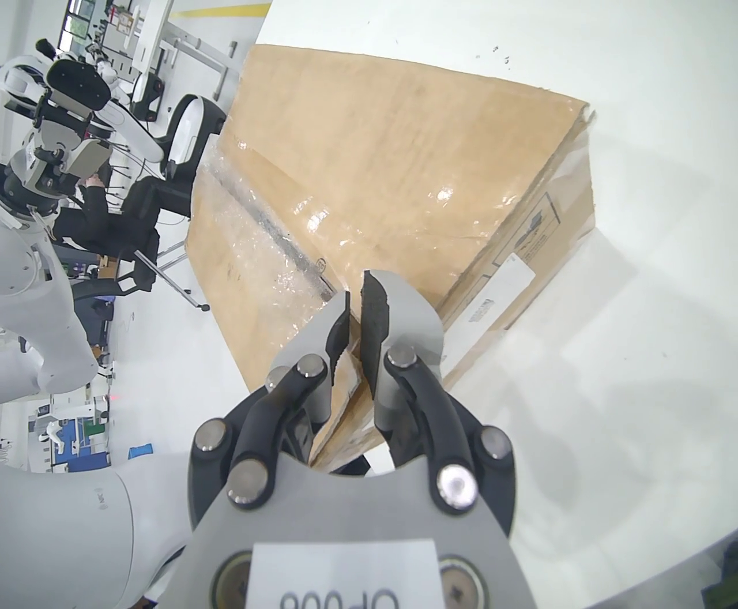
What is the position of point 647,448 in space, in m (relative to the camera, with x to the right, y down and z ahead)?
(0.202, 0.105, 0.171)

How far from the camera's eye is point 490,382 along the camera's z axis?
24.9cm

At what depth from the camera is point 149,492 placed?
433 millimetres

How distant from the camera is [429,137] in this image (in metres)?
0.121

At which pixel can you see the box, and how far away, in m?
(370, 162), 0.144 m

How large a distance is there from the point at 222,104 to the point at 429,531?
110.40 inches

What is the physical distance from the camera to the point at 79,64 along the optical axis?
25.3 centimetres

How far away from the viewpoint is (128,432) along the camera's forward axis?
10.626 feet

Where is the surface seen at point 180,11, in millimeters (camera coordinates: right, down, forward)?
(-2262, -3694, 3242)

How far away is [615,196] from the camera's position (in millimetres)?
192

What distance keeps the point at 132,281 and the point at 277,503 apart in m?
2.315

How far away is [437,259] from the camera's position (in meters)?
0.115

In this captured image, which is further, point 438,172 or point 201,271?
point 201,271

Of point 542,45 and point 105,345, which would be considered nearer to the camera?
point 542,45

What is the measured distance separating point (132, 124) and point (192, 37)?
0.674 metres

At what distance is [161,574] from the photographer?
378 mm

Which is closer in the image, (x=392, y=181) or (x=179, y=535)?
(x=392, y=181)

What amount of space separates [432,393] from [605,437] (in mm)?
213
